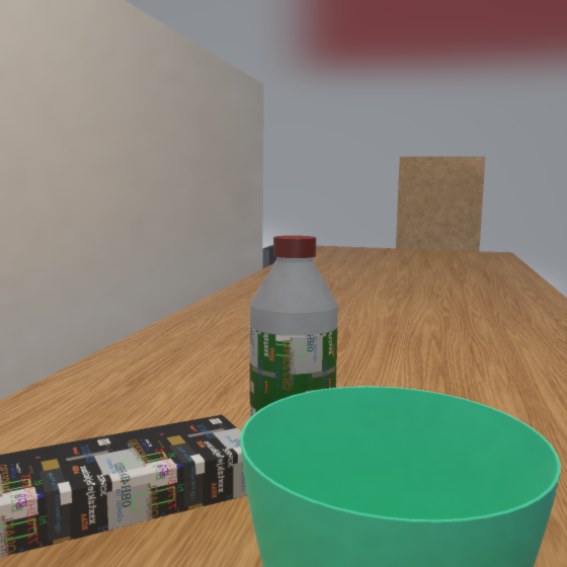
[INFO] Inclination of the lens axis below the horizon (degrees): 9
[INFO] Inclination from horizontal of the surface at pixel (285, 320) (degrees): 90
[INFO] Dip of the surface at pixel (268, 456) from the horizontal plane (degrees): 80
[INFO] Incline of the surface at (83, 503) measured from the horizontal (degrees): 90
